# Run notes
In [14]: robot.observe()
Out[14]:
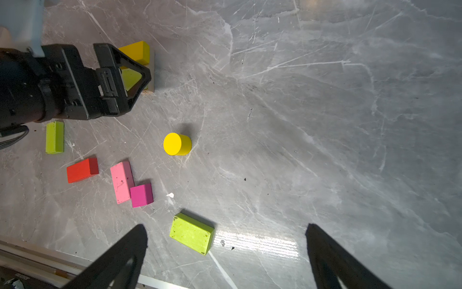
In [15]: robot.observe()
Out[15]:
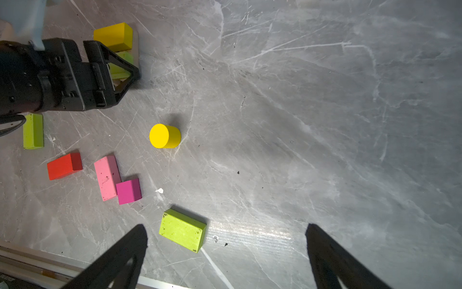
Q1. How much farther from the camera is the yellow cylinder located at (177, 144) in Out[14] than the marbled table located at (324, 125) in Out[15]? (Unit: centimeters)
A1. 3.9 centimetres.

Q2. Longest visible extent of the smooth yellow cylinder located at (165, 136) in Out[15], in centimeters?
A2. Around 4.1 centimetres.

